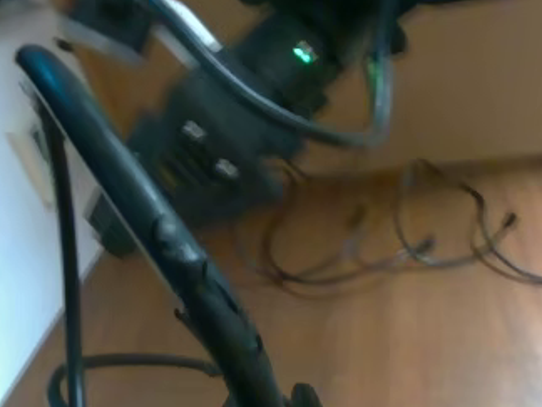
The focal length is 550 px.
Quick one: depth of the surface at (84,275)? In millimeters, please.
approximately 887 millimeters
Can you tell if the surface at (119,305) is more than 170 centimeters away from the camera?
no
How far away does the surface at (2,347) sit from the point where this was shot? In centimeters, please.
approximately 70 centimeters
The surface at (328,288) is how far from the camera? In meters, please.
approximately 0.73 meters
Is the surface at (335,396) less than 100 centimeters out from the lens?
yes
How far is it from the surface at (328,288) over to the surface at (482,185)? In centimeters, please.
approximately 32 centimeters
